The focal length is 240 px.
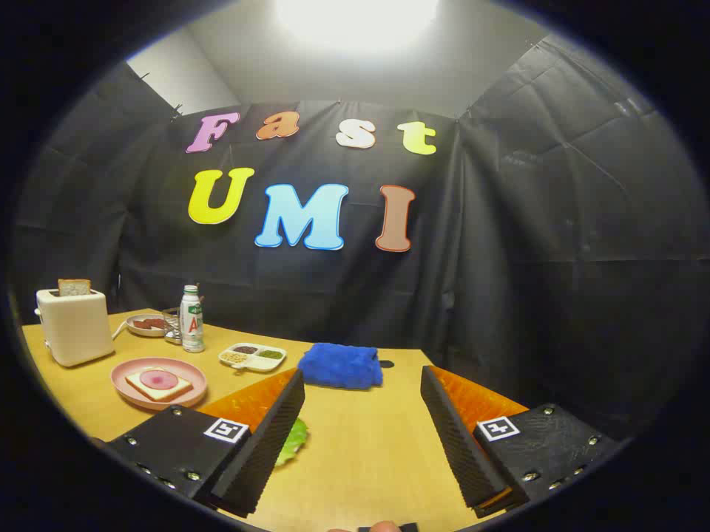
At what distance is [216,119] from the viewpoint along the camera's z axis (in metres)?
0.965

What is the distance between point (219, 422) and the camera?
6.3 centimetres

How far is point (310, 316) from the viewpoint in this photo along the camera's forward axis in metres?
0.941

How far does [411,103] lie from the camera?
1.057 m

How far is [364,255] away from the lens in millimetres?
970

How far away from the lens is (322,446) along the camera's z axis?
0.860 ft

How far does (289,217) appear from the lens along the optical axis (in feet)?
3.113

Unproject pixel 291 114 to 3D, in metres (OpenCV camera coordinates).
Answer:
(-0.347, -0.924, 1.005)

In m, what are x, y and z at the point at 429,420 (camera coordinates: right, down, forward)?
(0.132, 0.319, 0.338)

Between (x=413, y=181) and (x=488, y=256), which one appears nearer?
(x=488, y=256)

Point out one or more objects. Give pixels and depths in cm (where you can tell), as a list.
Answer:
- wooden table (367, 451): 25.5 cm
- cream toaster (75, 329)
- blue cloth (340, 365): 50.0 cm
- pink plate (126, 392)
- white bottle (191, 320): 53.1 cm

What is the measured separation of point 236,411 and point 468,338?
857 millimetres

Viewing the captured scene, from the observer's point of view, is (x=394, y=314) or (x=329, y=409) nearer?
(x=329, y=409)

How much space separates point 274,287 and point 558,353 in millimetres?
1001

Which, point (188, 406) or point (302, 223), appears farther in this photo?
point (302, 223)

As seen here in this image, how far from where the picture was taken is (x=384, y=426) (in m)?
0.325

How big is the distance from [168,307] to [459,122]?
6.074 ft

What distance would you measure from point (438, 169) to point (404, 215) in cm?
34.0
